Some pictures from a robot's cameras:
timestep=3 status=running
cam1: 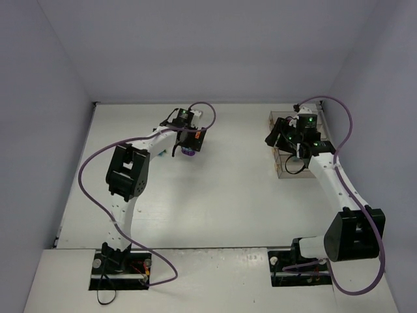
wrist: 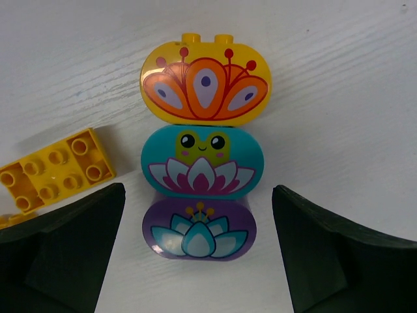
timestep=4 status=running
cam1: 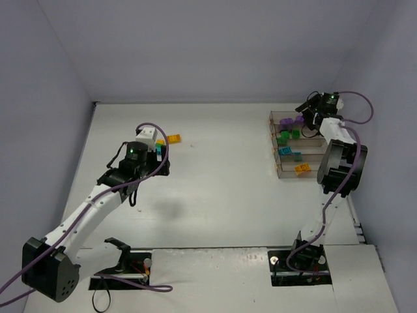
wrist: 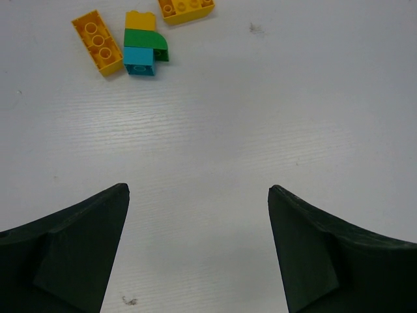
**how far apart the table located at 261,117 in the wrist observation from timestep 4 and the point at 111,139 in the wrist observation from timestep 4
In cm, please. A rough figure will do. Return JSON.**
{"estimate_cm": 18}

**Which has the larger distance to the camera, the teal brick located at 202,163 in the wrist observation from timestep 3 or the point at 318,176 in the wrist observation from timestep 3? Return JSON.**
{"estimate": "point at 318,176 in the wrist observation from timestep 3"}

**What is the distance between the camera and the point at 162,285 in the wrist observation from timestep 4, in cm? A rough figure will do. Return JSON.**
{"estimate_cm": 29}

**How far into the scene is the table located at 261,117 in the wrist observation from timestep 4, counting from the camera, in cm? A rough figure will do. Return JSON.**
{"estimate_cm": 31}

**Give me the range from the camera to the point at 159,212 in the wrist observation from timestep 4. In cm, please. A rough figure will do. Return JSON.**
{"estimate_cm": 29}

